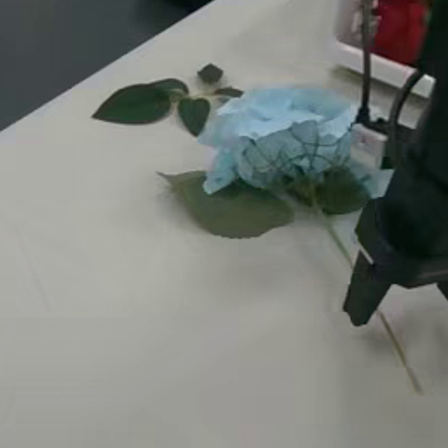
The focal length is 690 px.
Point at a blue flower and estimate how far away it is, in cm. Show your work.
Pixel: (271, 135)
Edges: (205, 143), (349, 132)
Size in the image = sqrt((349 - 205)^2 + (143 - 132)^2) = 144 px
Real size: about 12.0 cm
Depth = focal length * real size / size in the image = 690 * 12.0 / 144 = 57.5 cm
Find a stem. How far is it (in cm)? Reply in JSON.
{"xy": [396, 344], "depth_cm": 52.8}
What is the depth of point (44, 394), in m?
0.44
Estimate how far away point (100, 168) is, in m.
0.60
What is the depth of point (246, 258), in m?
0.56
